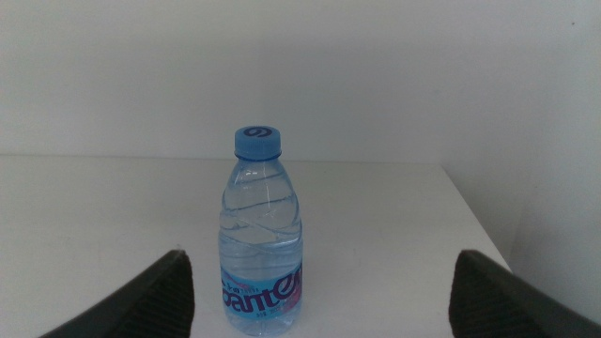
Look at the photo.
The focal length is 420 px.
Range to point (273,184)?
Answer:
30.7 centimetres
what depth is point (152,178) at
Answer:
59.2 centimetres
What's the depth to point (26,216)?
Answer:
48.7 centimetres
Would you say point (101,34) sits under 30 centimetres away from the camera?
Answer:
no
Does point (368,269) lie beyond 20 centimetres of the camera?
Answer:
yes
